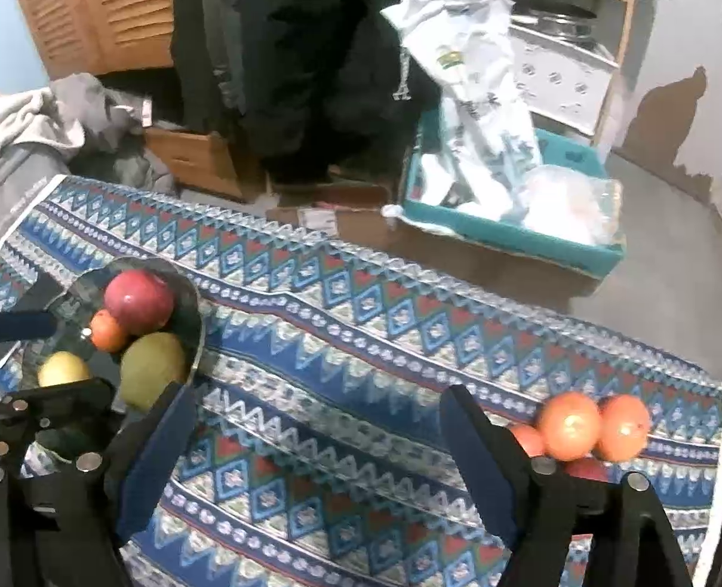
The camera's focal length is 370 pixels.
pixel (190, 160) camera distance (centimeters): 88.0
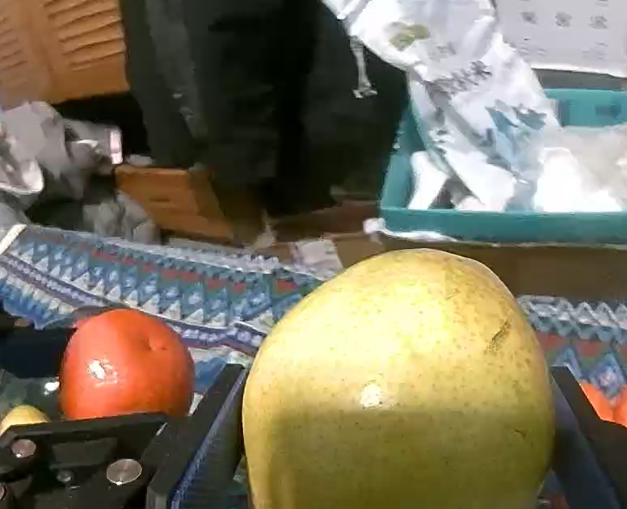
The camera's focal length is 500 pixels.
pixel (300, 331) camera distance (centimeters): 10.1
